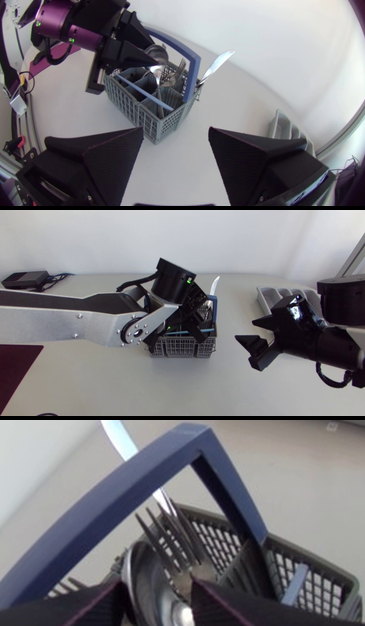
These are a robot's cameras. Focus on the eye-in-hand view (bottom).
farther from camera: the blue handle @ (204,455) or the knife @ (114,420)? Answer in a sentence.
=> Of the pair the blue handle @ (204,455) and the knife @ (114,420), the one farther out is the knife.
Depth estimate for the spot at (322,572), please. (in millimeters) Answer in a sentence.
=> The distance from the camera to the spot at (322,572) is 163 millimeters.
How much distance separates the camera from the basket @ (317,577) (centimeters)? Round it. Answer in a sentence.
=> From where the picture was taken, the basket @ (317,577) is about 18 centimeters away.
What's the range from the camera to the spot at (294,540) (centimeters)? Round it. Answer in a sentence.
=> Measured from the camera, the spot at (294,540) is 31 centimeters away.
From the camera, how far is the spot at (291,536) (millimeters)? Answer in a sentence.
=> Along the camera's viewing axis, the spot at (291,536) is 317 millimeters out.
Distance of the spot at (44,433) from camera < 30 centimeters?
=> no
